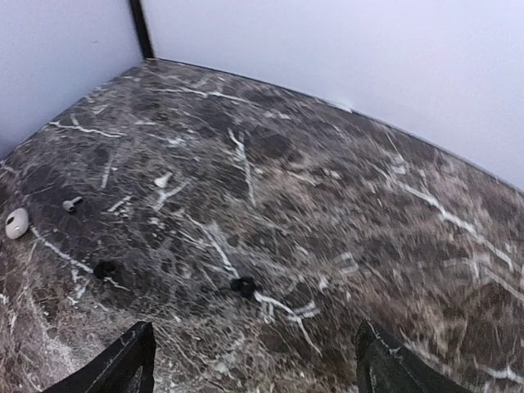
Operator: How far do I shift left or right to line up with the white earbud located at (17, 223)? Reply in plain English.
Robot: 0.375 m left or so.
Operator: If the gripper moves 0.54 m in the direction it points, is it still short of the white earbud located at (17, 223), or not? Yes or no?
Robot: no
